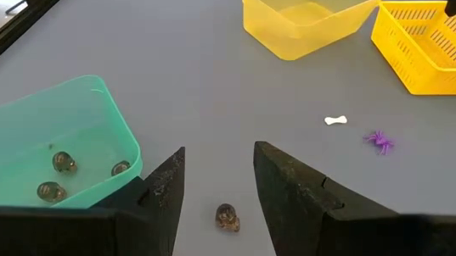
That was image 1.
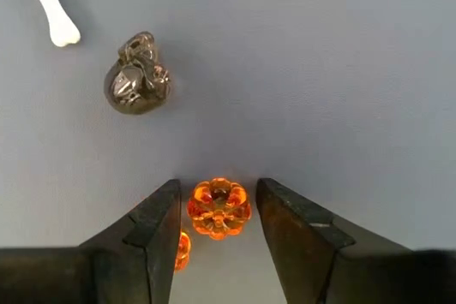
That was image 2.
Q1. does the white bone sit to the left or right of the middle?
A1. left

